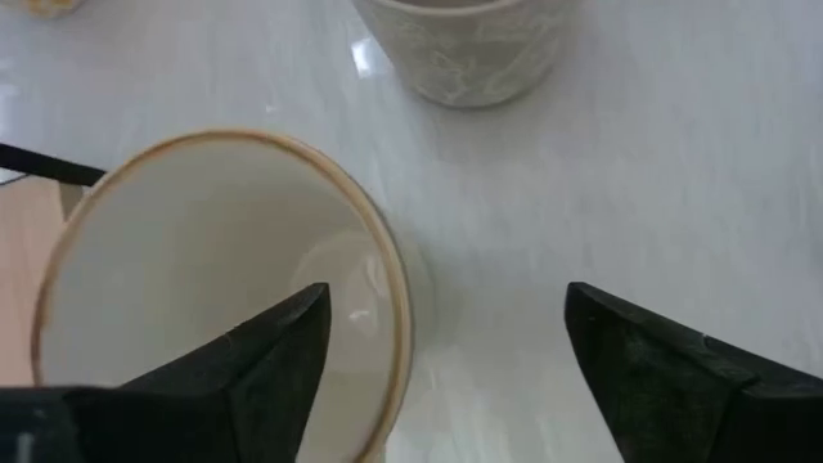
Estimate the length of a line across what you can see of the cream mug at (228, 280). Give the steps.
Real span ≈ 8.7 cm
Edge pixels: (65, 231), (412, 336)
Span in pixels = sqrt((412 - 65)^2 + (336 - 231)^2) = 363 px
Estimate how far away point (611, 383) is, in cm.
8.8
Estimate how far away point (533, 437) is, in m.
0.185
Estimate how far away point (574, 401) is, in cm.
18.4
